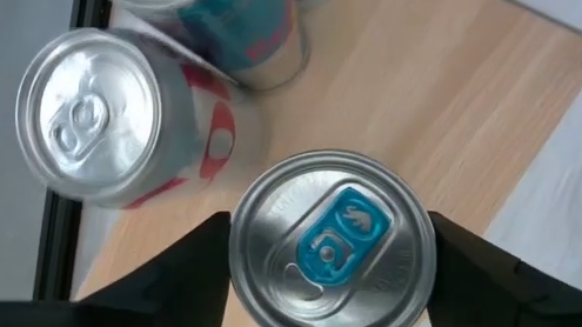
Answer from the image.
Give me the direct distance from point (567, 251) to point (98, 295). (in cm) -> 28 cm
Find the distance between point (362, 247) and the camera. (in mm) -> 87 mm
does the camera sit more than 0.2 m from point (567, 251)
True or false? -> true
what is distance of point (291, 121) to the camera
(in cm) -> 23 cm
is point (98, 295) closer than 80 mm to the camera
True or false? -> true
